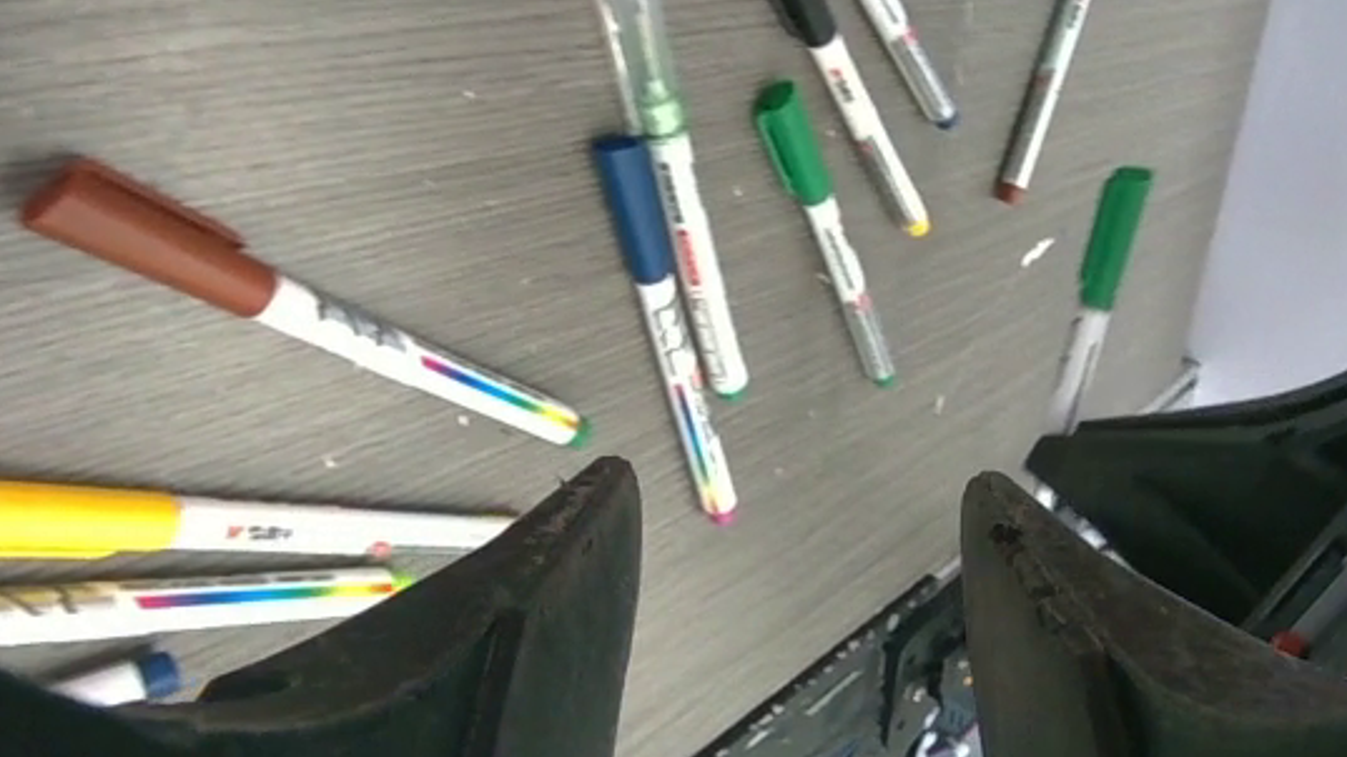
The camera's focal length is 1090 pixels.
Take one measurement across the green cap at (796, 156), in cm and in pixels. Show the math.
True span ≈ 3.9 cm
Edges: (767, 86), (816, 202)
Apparent span = sqrt((816 - 767)^2 + (202 - 86)^2) = 126 px
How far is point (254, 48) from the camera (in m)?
0.19
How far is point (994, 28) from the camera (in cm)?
40.5
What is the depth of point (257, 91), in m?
0.20
